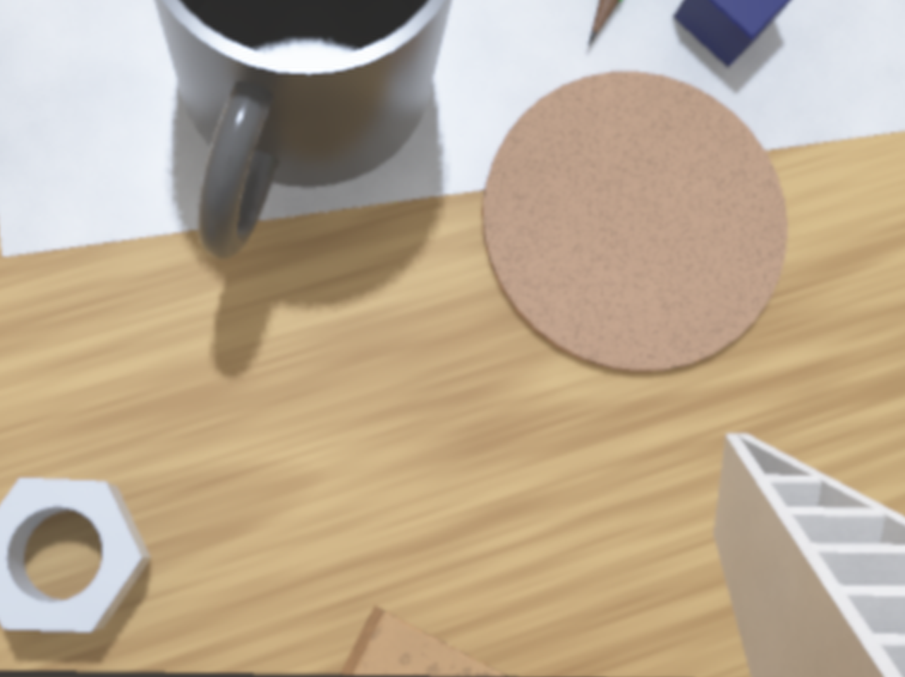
Question: How much should the end effector move right or left, up or down, and forward or back to get to the cube near 736,1? Use centimeters.
Answer: 10.2 cm right, 3.2 cm up, 22.2 cm forward

Question: How much should the end effector move right or left, up or down, and forward or back to get to the nut? Use centimeters.
Answer: 10.0 cm left, 9.0 cm down, 12.3 cm forward

Question: How far is it from the fingertips to the coaster near 635,221? Use centimeters.
Answer: 21.5 cm

